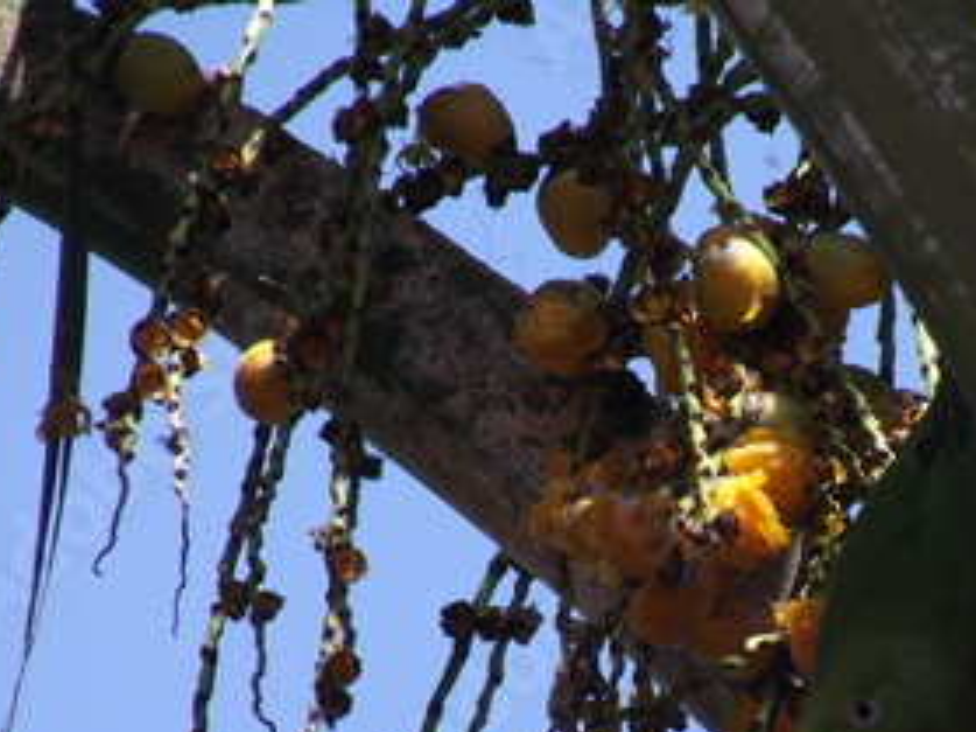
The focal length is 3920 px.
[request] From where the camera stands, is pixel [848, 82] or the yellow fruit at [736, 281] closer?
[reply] Pretty sure it's pixel [848, 82].
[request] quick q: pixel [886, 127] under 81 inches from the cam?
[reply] Yes
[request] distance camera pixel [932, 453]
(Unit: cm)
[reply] Close to 130.9 centimeters.
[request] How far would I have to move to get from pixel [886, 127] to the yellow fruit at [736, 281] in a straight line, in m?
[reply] They're about 0.266 meters apart.
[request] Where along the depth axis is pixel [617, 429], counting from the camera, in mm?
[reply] It's about 1410 millimeters away.
